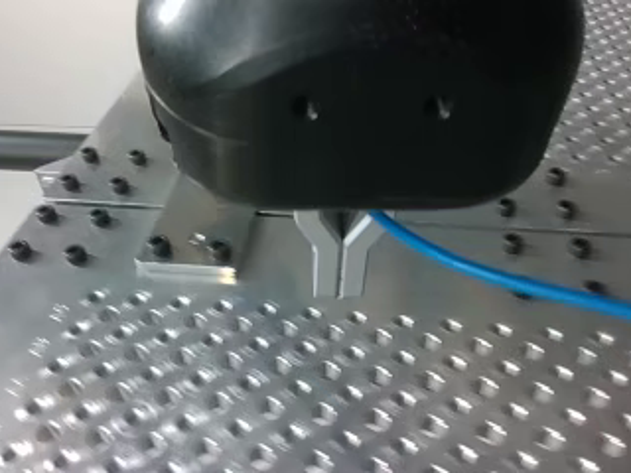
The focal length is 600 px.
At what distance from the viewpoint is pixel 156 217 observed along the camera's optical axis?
1.047 ft

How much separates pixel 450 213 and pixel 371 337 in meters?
0.096

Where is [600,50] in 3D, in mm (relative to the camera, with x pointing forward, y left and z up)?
(470, -216, 142)

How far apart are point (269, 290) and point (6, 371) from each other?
11.4 centimetres

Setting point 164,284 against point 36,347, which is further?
point 164,284

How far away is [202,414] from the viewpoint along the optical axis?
223mm

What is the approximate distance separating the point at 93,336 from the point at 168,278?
44 mm

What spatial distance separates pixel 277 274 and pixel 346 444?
9.4 cm

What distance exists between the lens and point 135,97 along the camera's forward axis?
430 millimetres

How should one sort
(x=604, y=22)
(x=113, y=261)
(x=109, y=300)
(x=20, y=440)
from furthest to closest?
(x=604, y=22), (x=113, y=261), (x=109, y=300), (x=20, y=440)

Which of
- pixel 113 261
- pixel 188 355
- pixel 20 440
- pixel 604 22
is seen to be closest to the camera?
pixel 20 440

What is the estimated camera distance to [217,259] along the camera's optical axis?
0.285 meters

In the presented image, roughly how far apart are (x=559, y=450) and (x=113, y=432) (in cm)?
16.0

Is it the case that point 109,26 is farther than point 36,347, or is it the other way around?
point 109,26

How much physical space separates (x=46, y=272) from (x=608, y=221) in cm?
28.1

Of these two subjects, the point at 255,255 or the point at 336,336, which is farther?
the point at 255,255

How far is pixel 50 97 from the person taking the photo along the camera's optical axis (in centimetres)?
169.4

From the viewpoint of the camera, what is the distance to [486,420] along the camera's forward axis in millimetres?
220

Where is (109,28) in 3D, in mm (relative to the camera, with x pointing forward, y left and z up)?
(1538, 527, 532)

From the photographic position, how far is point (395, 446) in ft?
0.696

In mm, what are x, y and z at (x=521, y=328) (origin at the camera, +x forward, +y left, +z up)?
(255, -87, -39)

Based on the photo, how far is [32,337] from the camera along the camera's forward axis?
0.255 meters

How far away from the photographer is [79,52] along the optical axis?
159.2 cm
